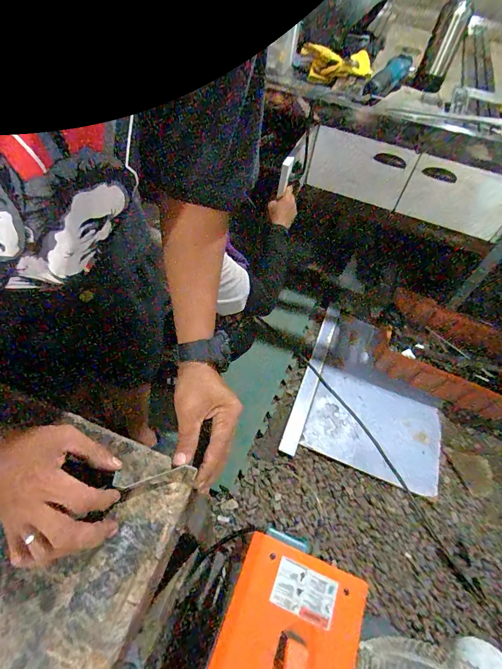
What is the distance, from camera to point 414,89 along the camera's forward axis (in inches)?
42.74

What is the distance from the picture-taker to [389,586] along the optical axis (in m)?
0.996

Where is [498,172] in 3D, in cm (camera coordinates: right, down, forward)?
(72.0, -47.2, 98.6)

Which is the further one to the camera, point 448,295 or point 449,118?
point 448,295

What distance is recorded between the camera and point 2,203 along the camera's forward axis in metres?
0.242

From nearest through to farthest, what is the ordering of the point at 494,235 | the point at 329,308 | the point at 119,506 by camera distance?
the point at 119,506, the point at 494,235, the point at 329,308

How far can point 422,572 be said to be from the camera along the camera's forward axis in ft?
3.348

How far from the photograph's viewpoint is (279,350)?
56.05 inches

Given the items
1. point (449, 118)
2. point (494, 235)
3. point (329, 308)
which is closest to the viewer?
point (449, 118)

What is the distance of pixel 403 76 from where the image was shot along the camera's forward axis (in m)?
1.099

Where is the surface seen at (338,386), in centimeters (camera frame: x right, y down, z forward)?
(35.0, 20.6, 135.0)

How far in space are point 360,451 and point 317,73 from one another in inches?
49.37

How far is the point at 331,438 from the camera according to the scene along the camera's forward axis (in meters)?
1.221

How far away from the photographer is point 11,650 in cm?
28.7

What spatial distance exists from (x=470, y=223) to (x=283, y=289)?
0.746 meters

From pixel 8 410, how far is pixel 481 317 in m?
1.524

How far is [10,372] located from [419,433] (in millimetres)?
1280

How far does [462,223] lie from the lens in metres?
1.186

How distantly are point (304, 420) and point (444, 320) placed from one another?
737mm

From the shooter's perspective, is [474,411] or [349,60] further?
[474,411]

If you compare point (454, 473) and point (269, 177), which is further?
point (454, 473)

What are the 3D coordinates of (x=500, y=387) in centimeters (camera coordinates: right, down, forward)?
(95.5, 20.3, 129.9)

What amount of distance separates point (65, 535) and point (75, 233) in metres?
0.269
